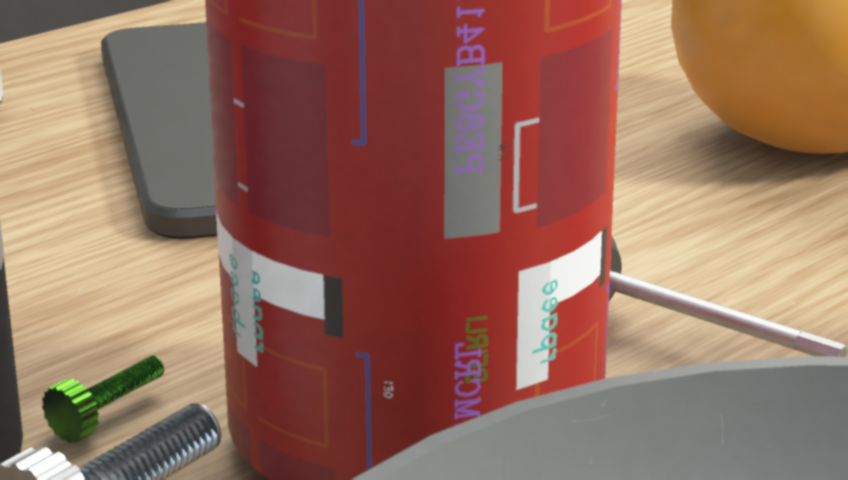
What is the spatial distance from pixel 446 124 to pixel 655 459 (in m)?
0.06

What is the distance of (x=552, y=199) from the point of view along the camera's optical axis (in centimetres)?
30.8

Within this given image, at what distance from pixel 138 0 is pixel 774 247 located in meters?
0.60

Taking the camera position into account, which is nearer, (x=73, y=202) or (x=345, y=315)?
(x=345, y=315)

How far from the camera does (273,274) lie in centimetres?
31.4

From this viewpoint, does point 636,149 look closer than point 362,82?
No

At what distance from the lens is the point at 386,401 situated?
31.5 centimetres

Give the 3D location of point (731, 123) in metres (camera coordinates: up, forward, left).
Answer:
(0.032, 0.492, -0.084)

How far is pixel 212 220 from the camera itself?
44.6cm

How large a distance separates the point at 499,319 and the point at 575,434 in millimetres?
36

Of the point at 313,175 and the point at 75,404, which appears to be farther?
the point at 75,404

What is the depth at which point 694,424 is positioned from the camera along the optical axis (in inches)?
11.32

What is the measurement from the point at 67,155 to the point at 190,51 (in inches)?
2.85

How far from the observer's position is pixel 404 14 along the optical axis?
0.937 feet

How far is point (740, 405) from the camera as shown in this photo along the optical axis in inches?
11.37

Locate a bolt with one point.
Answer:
(83, 404)

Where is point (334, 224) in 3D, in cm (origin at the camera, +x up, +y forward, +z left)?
(0.3, 30.3, 1.5)

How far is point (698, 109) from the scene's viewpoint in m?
0.53
